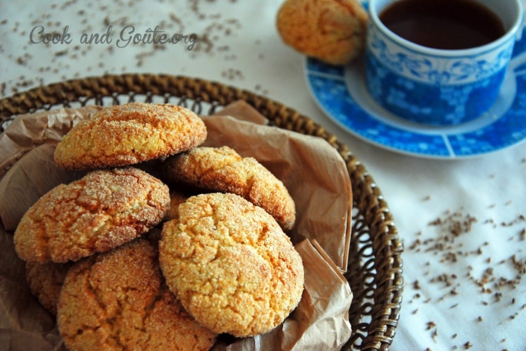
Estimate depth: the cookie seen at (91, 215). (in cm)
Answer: 34 cm
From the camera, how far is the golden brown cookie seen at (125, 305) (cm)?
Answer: 34 cm
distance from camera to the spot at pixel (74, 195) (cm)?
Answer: 35 cm
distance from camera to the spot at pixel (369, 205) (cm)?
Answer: 42 cm
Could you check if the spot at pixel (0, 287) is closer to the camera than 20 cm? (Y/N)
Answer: N
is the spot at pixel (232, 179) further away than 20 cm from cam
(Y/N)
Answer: Y
